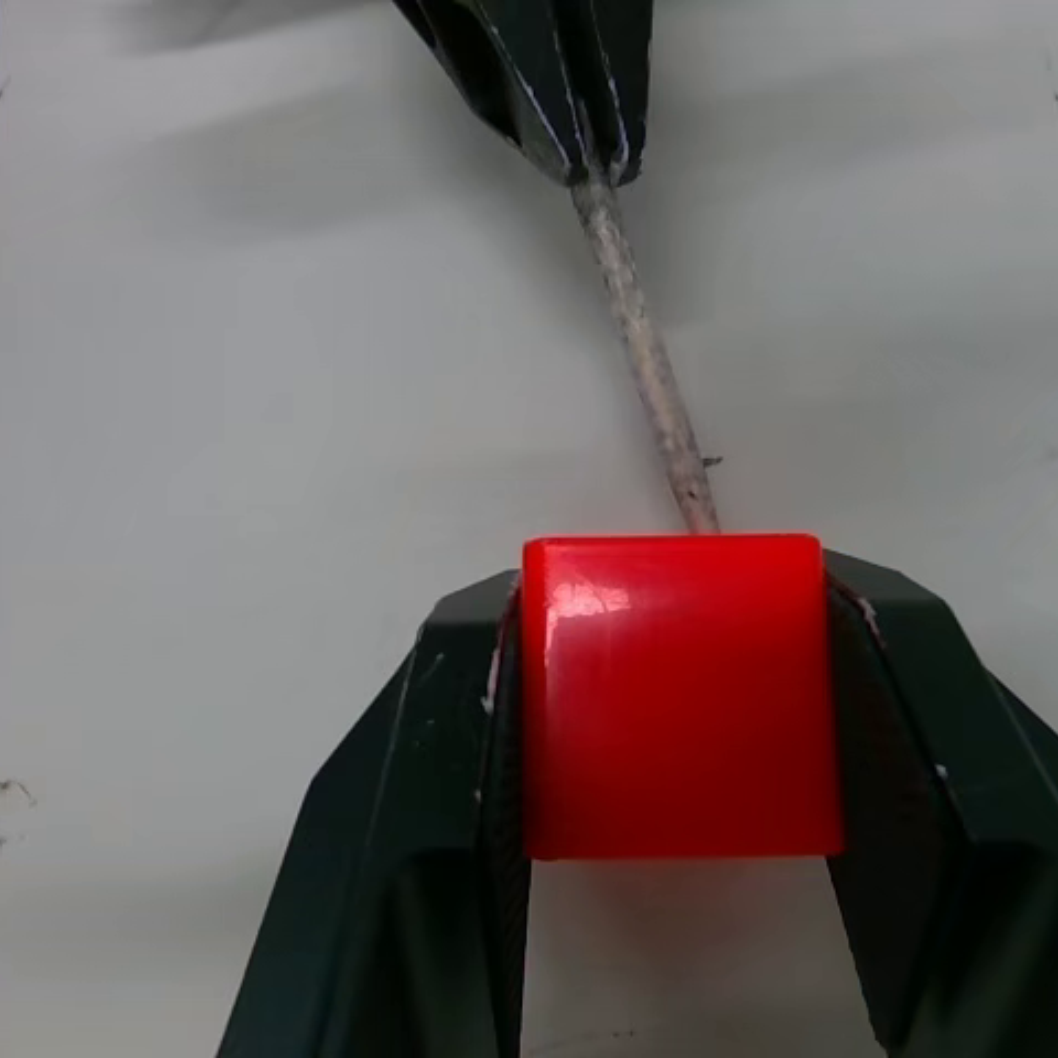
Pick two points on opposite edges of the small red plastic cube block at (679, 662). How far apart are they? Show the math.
Physical span ≈ 2.9 cm
Opposite edges: (678, 538), (683, 856)
Span in pixels = √((683 − 678)² + (856 − 538)²) = 318 px
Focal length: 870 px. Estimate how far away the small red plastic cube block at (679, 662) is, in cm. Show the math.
Distance = focal length × physical span ÷ span in pixels = 870 × 2.9 ÷ 318 = 7.9 cm
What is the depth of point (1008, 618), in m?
0.106
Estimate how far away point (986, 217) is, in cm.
12.8
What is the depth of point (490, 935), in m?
0.063
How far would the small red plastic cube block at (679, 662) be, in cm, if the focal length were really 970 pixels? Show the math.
Distance = focal length × physical span ÷ span in pixels = 970 × 2.9 ÷ 318 = 8.8 cm
